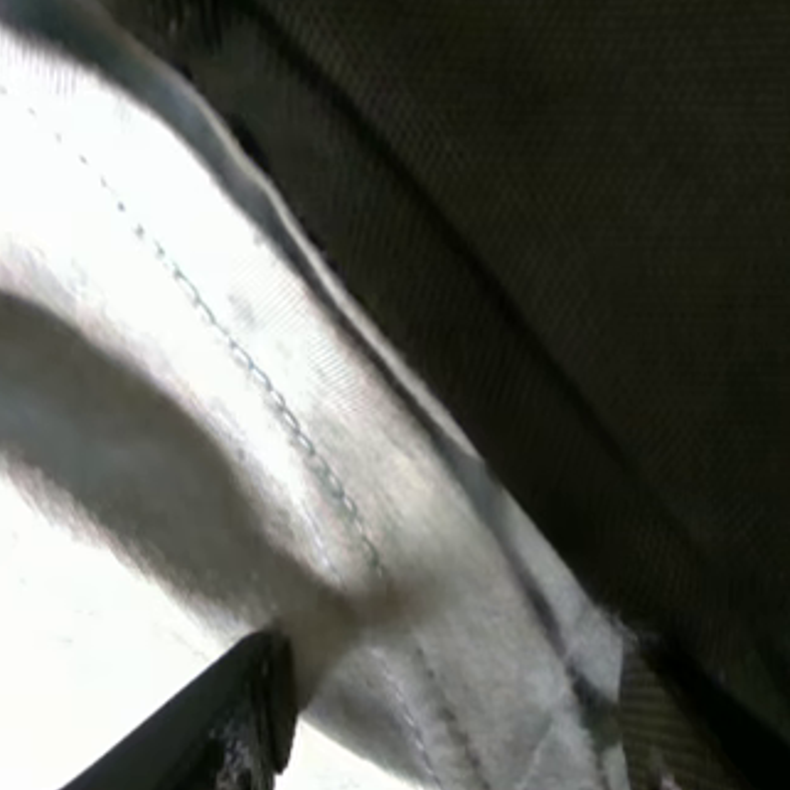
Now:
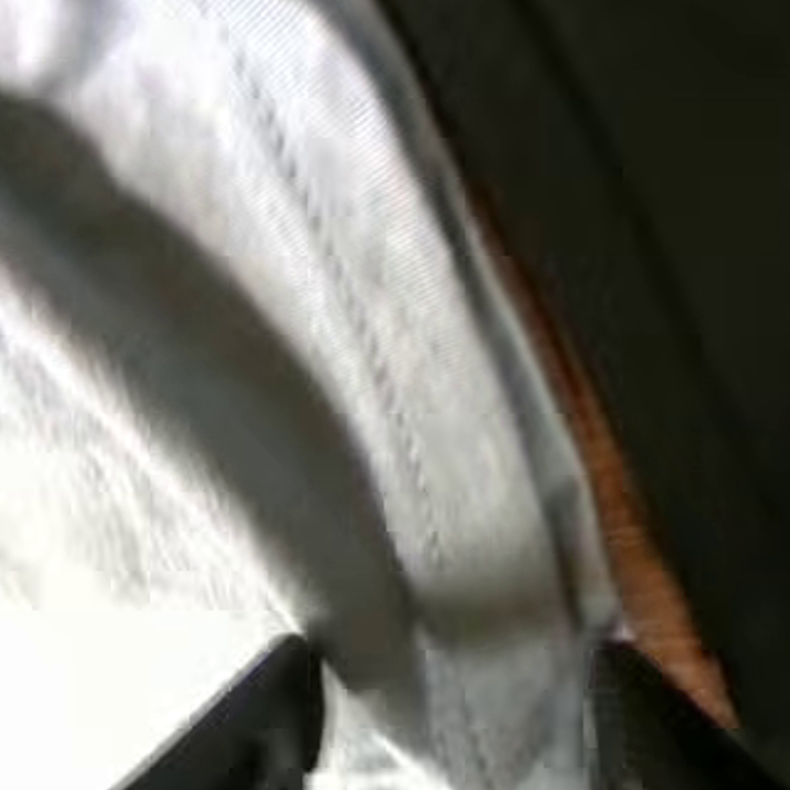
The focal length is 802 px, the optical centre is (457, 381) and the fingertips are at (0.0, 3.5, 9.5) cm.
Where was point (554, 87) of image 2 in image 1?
[365, 147]
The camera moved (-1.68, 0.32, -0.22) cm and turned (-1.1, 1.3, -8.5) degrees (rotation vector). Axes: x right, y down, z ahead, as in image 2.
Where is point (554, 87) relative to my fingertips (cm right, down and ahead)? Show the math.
In image 1: (365, 147)
Lens distortion: small
With the camera's turn undone = (365, 147) rotated by (1.1, -1.3, 8.5) degrees = (383, 117)
Parallax in x = 383 - 554 = -171 px
Pixels from centre = 383 - 457 = -74 px
Depth = (focal length * move right - pixels from centre * move ahead) / parallax = (802 * (-1.68) - (-74) * (-0.22)) / (-171) = (-1347.36 - 16.28) / (-171) = -1363.64 / (-171) = 8.0 cm
Right of the camera = (x - centre x) * depth / focal length = (554 - 457) * 8.0 / 802 = 1.0 cm
Down from the camera = (y - centre y) * depth / focal length = (87 - 381) * 8.0 / 802 = -2.9 cm
Offset = (right, down, depth) - fingertips = (1.0, -2.9, 8.0) - (0.0, 3.5, 9.5) = (1.0, -6.4, -1.5) cm
Between the fingers? no
